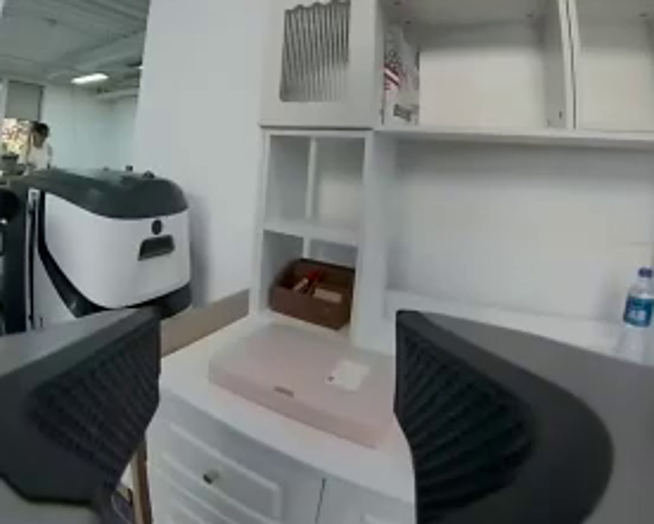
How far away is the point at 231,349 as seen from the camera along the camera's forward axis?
714 mm

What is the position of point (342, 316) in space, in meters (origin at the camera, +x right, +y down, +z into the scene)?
(0.038, 0.135, 0.924)

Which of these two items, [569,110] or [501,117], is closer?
[569,110]

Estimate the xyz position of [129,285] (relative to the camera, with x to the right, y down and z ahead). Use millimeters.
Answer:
(-620, 104, 1075)

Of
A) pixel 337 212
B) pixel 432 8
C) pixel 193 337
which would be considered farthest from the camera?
pixel 337 212

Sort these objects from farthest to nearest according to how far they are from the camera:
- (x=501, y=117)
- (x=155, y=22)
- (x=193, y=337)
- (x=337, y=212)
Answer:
(x=155, y=22)
(x=337, y=212)
(x=193, y=337)
(x=501, y=117)

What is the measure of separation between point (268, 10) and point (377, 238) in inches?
25.31

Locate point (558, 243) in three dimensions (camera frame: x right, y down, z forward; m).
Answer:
(0.590, -0.018, 0.871)

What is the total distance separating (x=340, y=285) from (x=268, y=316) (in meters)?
0.205

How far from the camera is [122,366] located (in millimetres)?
84

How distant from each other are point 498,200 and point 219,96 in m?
1.099

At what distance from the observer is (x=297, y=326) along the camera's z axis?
0.929 m

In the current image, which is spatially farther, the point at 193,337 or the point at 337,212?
the point at 337,212

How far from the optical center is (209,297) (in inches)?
59.57

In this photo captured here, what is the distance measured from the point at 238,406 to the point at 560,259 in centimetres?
81.7

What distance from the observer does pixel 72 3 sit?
2.109m

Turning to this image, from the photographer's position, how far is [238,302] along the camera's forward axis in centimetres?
120.3

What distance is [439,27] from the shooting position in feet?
2.668

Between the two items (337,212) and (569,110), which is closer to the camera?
(569,110)

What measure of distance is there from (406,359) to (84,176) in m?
1.264

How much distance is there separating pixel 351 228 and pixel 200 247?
28.89 inches

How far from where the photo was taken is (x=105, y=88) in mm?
4425

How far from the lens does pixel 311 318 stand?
940 millimetres
